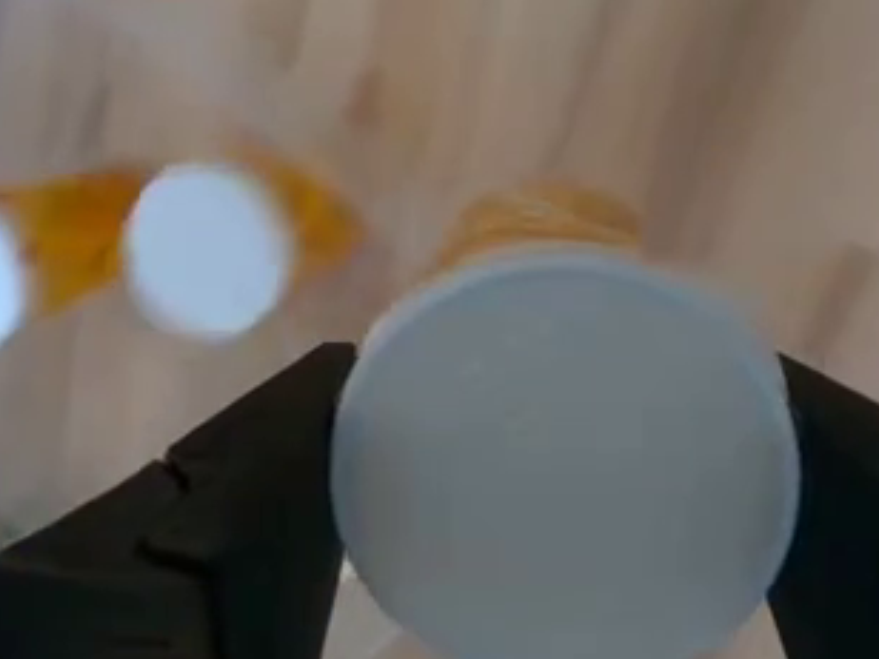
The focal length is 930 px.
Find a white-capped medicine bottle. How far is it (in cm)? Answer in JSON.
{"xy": [566, 466], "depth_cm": 8.2}
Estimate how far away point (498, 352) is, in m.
0.082
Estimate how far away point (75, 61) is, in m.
0.310
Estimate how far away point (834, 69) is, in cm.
24.6
